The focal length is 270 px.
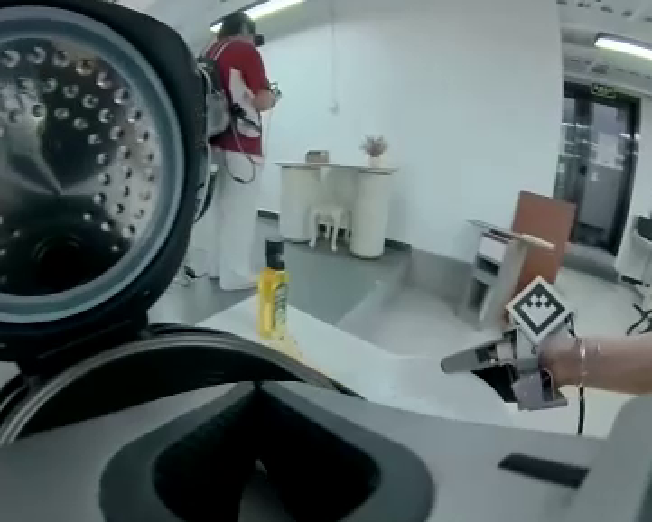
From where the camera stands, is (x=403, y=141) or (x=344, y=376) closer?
(x=344, y=376)

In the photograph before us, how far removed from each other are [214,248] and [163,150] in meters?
1.52

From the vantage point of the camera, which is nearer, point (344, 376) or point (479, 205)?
point (344, 376)

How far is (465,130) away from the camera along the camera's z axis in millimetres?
2029

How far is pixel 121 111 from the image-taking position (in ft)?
0.48

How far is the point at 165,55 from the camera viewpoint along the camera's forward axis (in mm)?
148

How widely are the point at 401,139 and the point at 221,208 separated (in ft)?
5.52

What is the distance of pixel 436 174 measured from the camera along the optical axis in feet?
7.36

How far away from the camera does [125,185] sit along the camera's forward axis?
174mm

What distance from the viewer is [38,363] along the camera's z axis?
0.13 m

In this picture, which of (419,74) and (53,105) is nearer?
(53,105)

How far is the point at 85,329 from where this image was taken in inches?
6.63

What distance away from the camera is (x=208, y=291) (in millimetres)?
1559

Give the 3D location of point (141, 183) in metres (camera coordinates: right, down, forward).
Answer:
(-0.151, -0.066, 0.187)

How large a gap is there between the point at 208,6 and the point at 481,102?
109.27 inches

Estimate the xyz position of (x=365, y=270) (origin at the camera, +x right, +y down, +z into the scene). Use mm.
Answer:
(300, 68, 2101)

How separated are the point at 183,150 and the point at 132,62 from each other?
0.275ft

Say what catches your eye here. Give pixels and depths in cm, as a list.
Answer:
- lid (20, 172): 10.0 cm
